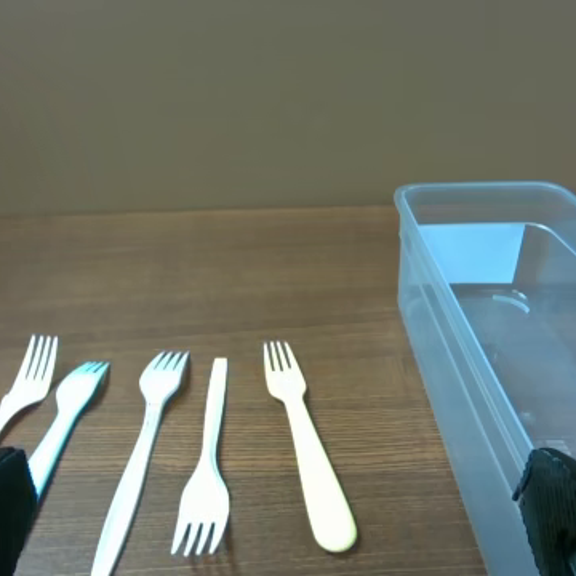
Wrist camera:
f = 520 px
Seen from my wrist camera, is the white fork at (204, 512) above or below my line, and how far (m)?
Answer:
down 0.156
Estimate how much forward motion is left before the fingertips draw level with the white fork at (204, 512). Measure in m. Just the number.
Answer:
0.125
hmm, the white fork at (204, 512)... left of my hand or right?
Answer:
left
